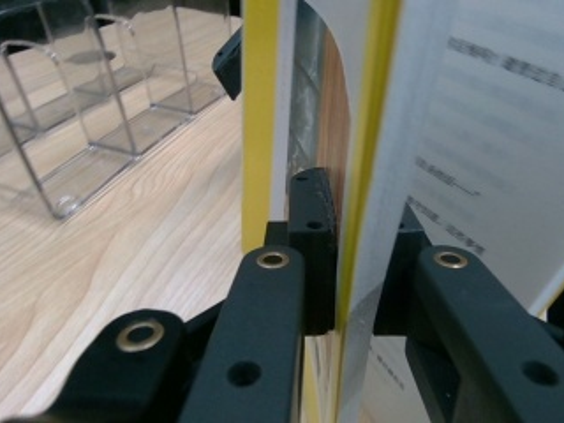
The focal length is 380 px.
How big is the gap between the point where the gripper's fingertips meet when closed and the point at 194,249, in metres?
0.155

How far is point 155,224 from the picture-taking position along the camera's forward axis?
26.3cm

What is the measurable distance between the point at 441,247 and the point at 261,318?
42 millimetres

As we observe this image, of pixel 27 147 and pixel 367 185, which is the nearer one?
pixel 367 185

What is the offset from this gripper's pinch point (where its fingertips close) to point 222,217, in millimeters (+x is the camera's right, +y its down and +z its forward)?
(-59, 2, 158)

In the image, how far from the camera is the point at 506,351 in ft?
0.169

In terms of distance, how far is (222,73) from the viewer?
0.203 metres

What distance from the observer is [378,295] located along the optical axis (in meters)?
0.078

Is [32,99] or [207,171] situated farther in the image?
[32,99]

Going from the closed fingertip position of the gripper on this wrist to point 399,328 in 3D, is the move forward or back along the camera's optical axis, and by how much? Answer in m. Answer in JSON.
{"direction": "back", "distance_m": 0.025}

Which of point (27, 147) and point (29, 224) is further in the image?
point (27, 147)

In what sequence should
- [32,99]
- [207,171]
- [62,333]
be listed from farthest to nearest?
[32,99]
[207,171]
[62,333]

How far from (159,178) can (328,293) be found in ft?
0.799

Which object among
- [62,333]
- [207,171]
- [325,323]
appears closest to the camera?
[325,323]

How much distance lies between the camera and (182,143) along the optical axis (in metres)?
0.339

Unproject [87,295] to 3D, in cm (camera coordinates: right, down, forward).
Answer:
(-10.7, 4.6, 22.0)

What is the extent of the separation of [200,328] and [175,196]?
22.5cm

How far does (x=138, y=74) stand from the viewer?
17.60 inches

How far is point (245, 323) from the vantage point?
2.41 inches

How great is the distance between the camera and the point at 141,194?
28.6 centimetres

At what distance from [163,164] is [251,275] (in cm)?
26.3

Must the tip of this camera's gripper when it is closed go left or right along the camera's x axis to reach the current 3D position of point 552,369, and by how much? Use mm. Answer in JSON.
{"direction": "right", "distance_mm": 17}

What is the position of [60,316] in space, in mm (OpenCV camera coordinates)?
(-116, 55, 209)

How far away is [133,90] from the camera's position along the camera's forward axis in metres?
0.414

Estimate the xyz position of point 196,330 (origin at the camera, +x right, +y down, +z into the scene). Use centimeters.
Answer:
(-1.5, 2.2, 7.1)

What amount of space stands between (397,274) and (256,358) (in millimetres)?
40

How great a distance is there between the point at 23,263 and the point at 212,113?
0.211 m
